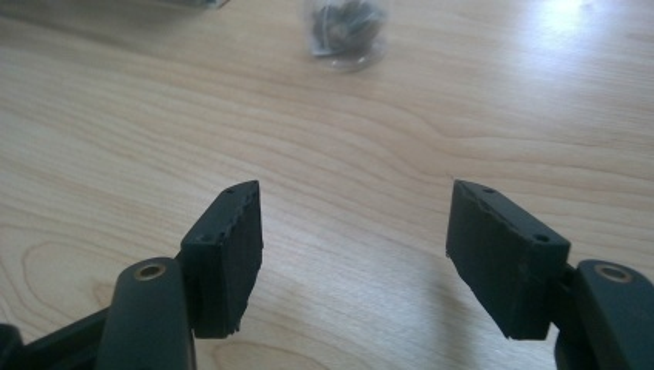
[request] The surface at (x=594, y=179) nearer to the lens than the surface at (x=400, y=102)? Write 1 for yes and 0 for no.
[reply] 1
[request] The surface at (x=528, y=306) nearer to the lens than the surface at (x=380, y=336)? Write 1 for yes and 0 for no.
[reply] 1
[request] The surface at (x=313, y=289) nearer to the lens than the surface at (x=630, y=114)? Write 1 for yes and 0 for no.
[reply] 1
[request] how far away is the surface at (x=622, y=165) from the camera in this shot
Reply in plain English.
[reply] The depth is 13.7 cm.
